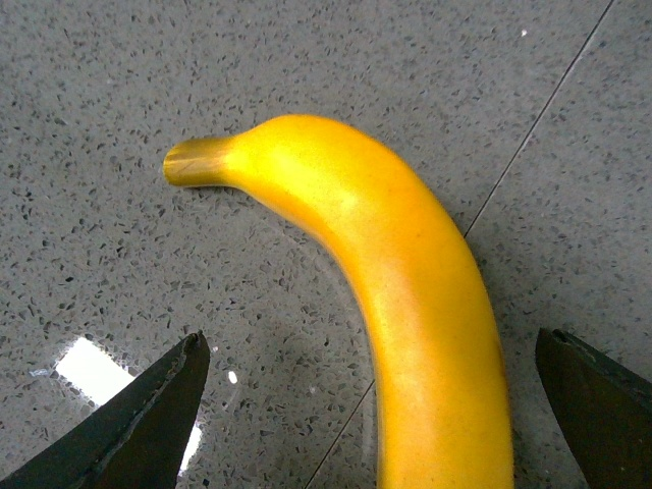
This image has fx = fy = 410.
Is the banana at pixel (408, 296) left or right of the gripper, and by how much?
right 1.2 centimeters
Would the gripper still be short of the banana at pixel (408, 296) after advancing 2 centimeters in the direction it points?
no
